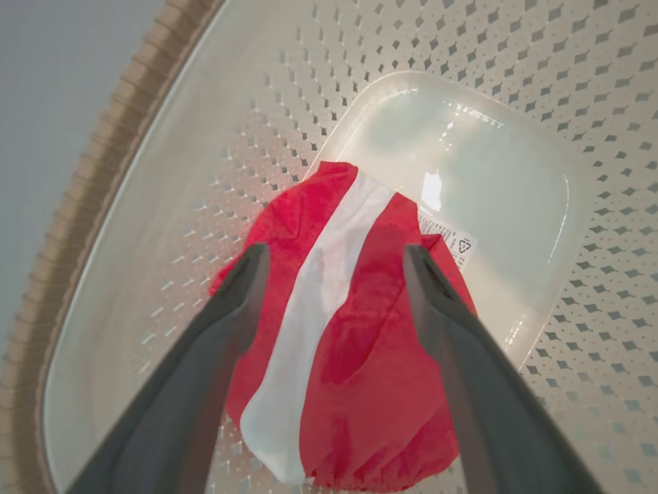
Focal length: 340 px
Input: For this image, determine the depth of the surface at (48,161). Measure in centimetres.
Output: 27.5 cm.
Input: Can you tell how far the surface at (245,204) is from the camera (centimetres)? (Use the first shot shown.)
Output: 16.4 cm.
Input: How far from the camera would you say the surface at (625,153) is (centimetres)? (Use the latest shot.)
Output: 19.7 cm.
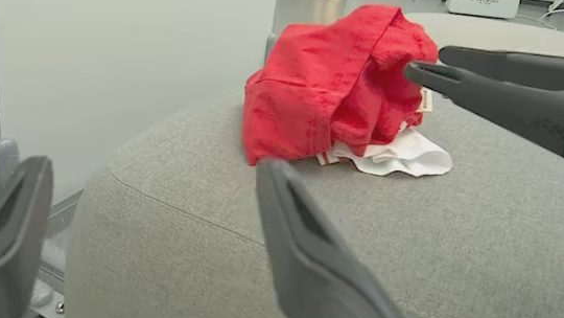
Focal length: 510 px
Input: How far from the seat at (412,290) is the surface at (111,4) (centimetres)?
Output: 66.6 cm.
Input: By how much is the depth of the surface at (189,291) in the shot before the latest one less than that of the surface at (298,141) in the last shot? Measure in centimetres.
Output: 29.6 cm.
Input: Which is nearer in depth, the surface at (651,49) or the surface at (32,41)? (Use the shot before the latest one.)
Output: The surface at (651,49).
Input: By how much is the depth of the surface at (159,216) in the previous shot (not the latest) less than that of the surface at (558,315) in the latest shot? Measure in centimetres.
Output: 25.3 cm.
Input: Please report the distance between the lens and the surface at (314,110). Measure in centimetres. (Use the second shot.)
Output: 42.6 cm.
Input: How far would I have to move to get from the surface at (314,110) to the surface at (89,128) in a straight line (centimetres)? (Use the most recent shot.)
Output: 55.6 cm.
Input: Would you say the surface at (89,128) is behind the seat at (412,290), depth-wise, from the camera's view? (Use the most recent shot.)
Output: Yes.
